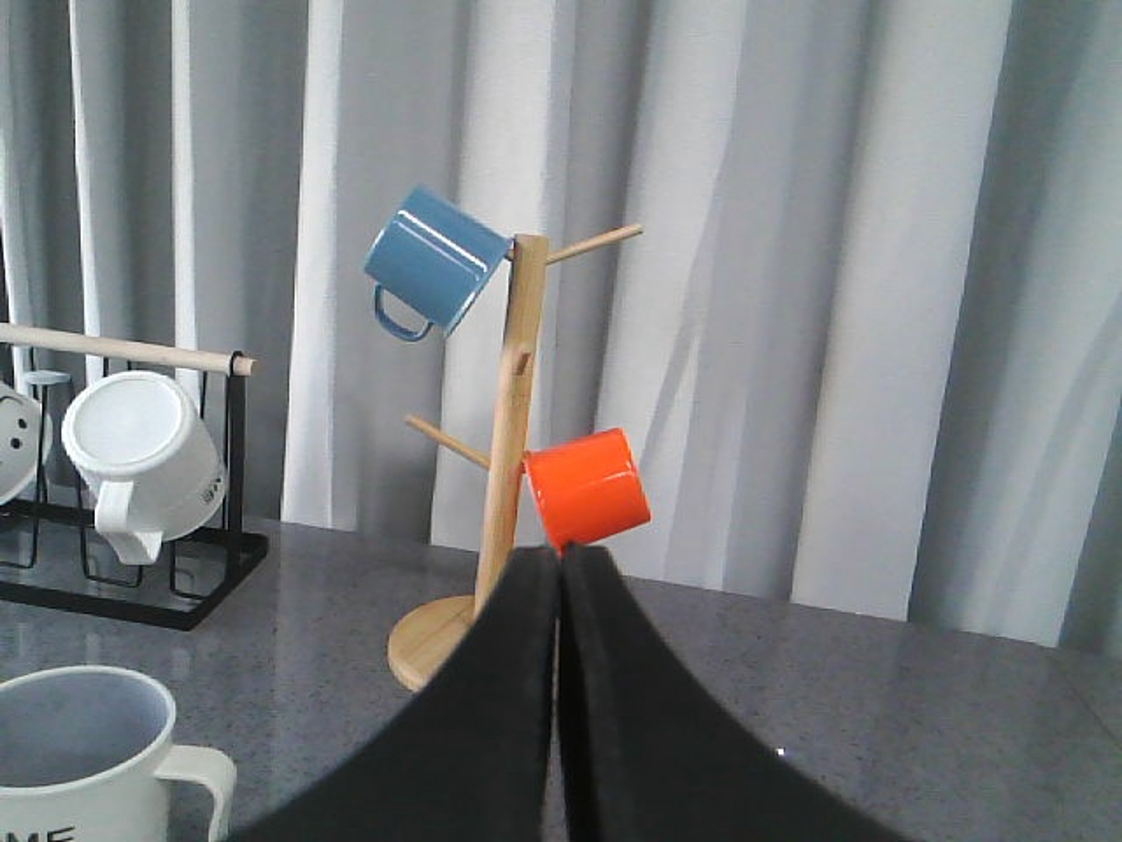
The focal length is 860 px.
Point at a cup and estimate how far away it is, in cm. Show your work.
Pixel: (433, 258)
Edge pixels: (378, 235), (473, 301)
Size in pixels = √((473 - 378)² + (301 - 235)²) = 116 px
True size ≈ 6.7 cm
Depth = focal length × true size / size in pixels = 860 × 6.7 / 116 = 49.7 cm
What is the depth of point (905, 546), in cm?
69.5
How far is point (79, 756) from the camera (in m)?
0.384
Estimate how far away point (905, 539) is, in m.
0.692
